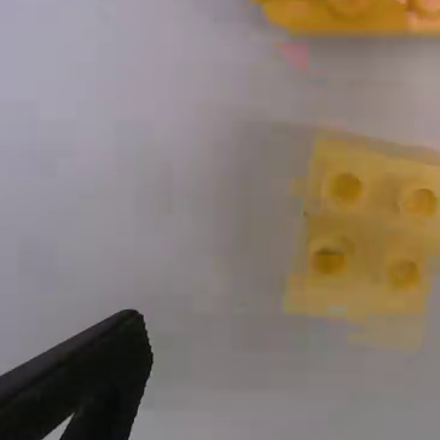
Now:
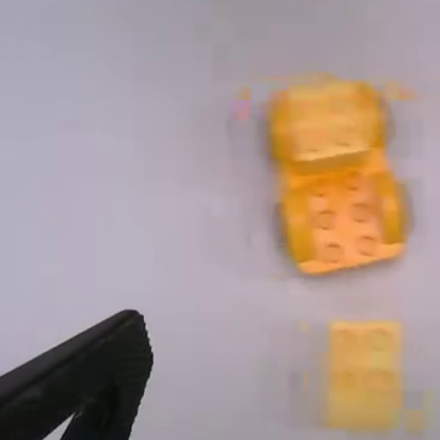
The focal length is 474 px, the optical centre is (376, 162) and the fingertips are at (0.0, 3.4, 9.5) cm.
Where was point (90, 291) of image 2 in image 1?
out of view
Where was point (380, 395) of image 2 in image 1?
[391, 294]
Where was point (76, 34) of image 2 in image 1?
out of view
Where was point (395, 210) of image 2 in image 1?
out of view
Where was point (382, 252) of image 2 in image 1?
out of view
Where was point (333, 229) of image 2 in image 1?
out of view
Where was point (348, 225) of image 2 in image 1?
out of view
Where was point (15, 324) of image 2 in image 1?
out of view
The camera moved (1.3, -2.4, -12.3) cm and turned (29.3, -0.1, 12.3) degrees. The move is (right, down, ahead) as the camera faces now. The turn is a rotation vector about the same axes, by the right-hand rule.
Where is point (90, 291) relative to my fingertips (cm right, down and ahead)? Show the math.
In image 1: out of view, so can't triangulate
Depth: about 22.4 cm
Right of the camera: about -13.7 cm
Down from the camera: about 6.2 cm
Offset = (right, down, depth) - fingertips = (-13.7, 6.2, 22.4) - (0.0, 3.4, 9.5) = (-13.7, 2.8, 12.9) cm
Between the fingers? no
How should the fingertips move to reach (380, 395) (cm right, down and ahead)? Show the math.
In image 1: (391, 294)
Lens distortion: small
With the camera's turn undone = (391, 294) rotated by (-29.3, 0.1, -12.3) degrees = (468, 621)
Disparity in y = 621 - 395 = 226 px
Pixels from centre = 621 - 162 = 459 px
Depth = (focal length * move down - pixels from centre * move ahead) / disparity = (474 * (-2.4) - 459 * (-12.3)) / 226 = (-1137.6 - (-5645.7)) / 226 = 4508.1 / 226 = 19.9 cm
Right of the camera = (x - centre x) * depth / focal length = (380 - 376) * 19.9 / 474 = 0.2 cm
Down from the camera = (y - centre y) * depth / focal length = (395 - 162) * 19.9 / 474 = 9.8 cm
Offset = (right, down, depth) - fingertips = (0.2, 9.8, 19.9) - (0.0, 3.4, 9.5) = (0.2, 6.4, 10.4) cm
Between the fingers? no
